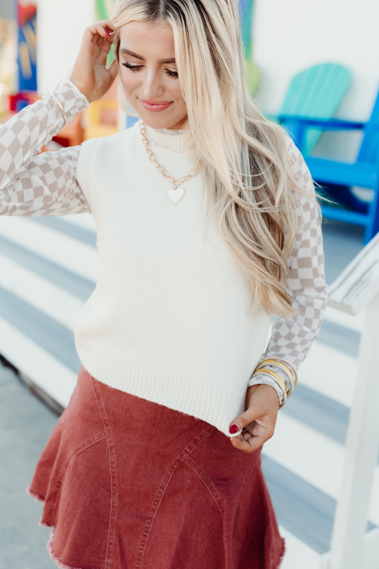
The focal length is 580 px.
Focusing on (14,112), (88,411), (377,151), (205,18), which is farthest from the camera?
(14,112)

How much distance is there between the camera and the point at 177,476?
1071 millimetres

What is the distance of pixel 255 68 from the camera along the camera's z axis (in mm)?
4521

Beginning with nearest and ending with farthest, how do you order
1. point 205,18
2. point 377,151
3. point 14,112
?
1. point 205,18
2. point 377,151
3. point 14,112

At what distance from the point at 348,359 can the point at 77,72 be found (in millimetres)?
1377

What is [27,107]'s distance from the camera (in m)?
1.04

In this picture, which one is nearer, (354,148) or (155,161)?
(155,161)

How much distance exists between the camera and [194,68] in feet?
3.12

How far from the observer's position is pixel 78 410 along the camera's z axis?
116 centimetres

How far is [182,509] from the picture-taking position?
3.50 ft

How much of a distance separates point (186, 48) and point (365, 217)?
2612 millimetres

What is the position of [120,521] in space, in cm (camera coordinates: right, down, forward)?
(-13, 45, 111)

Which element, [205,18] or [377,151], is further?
[377,151]

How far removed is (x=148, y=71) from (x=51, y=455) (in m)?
0.82

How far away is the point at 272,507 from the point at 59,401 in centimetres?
178

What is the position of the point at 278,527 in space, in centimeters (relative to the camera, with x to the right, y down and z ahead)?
(23, 62, 150)

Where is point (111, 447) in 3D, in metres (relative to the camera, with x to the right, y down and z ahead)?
(-0.15, 0.31, 1.10)

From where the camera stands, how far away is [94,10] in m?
5.74

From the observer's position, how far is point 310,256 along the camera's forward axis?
43.8 inches

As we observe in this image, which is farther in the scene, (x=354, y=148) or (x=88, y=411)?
(x=354, y=148)

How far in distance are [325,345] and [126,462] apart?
1.18 m

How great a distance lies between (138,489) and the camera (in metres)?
1.08

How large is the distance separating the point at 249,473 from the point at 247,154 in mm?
615
